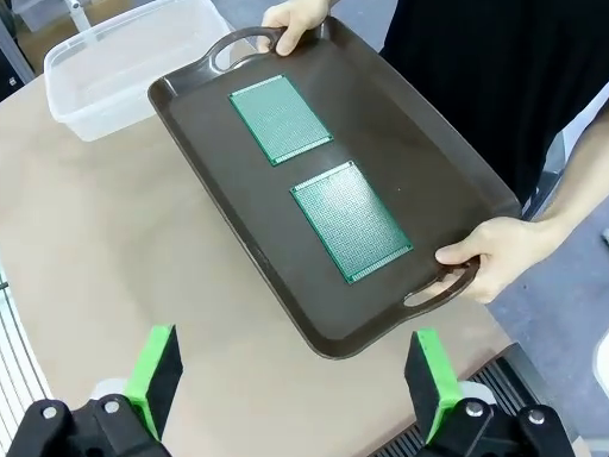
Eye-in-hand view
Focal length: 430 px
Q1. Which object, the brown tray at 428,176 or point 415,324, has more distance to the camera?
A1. Point 415,324 is the more distant one.

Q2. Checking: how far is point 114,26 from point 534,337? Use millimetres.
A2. 1659 millimetres

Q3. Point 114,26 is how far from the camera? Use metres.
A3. Somewhere near 0.673 metres.

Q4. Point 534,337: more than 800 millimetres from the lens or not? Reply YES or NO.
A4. YES.

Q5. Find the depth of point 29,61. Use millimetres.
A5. The camera is 1629 millimetres from point 29,61.

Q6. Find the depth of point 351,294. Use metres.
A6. Roughly 0.413 metres from the viewpoint.

